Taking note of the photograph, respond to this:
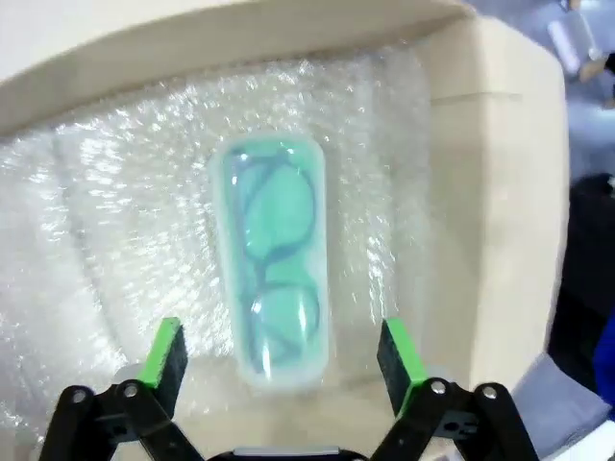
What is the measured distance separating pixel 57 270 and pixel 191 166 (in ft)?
0.41

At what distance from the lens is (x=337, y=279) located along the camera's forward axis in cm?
22.0

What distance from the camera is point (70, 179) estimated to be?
180 millimetres

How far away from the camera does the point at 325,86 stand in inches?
7.25

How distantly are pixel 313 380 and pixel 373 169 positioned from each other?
0.16m

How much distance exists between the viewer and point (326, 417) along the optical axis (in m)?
0.24

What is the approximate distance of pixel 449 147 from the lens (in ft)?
0.50

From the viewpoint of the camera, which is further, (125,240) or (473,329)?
(125,240)

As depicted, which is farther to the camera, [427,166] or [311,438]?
[311,438]

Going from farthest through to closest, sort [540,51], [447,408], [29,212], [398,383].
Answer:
[29,212] → [540,51] → [398,383] → [447,408]

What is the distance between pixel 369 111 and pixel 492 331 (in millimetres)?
138

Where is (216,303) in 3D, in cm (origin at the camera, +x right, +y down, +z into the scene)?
(-6.0, 4.4, 22.1)

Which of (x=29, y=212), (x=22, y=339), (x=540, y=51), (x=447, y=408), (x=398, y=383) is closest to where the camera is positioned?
(x=447, y=408)

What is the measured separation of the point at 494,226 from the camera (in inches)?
5.54

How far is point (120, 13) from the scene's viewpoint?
0.09 metres

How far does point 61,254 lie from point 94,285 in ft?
0.11

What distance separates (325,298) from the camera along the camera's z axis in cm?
21.3

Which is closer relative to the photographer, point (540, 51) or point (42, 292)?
point (540, 51)

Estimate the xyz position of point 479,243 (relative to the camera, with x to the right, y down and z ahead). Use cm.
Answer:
(7.9, 0.3, 14.7)

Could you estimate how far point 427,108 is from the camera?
0.523 ft

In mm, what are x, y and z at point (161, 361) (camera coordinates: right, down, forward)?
(-50, 43, 107)

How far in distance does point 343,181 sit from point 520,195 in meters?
0.10

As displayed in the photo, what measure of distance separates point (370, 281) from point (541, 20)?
1403 mm
